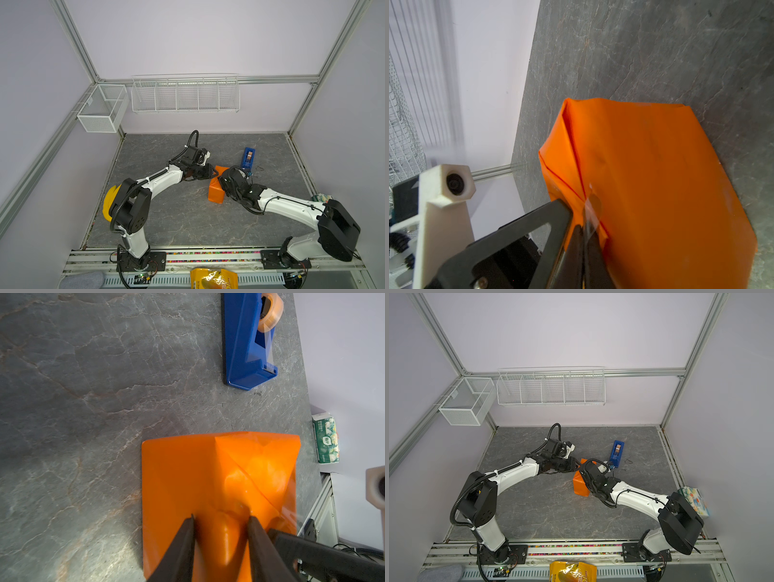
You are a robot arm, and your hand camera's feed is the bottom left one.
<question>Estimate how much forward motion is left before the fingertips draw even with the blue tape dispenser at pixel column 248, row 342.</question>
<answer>19.9 cm</answer>
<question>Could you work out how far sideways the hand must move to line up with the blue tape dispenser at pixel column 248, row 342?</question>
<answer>4.7 cm right</answer>
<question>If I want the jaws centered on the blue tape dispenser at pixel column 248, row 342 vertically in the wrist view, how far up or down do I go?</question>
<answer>9.4 cm up</answer>
